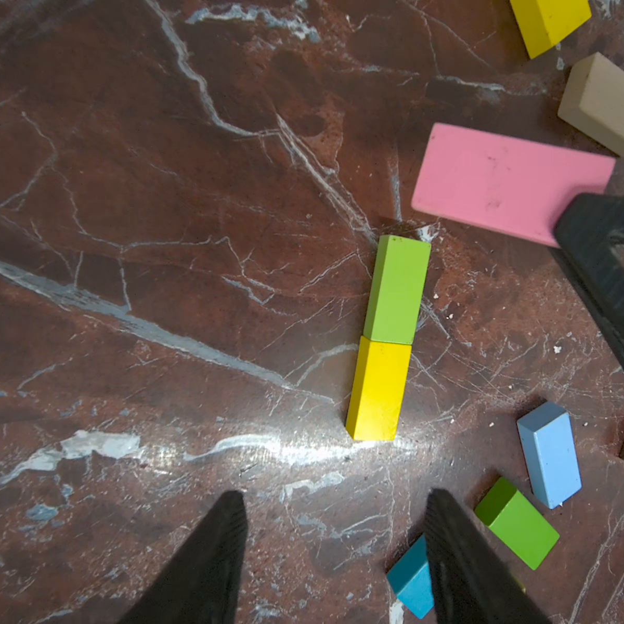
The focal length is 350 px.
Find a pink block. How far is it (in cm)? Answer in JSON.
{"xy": [499, 183], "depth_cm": 12.3}
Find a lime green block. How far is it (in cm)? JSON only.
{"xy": [506, 510], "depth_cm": 22.0}
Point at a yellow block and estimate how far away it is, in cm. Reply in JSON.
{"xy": [381, 367], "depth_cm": 17.9}
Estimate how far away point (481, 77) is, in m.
0.185
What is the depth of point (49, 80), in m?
0.132
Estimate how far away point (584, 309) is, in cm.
23.3
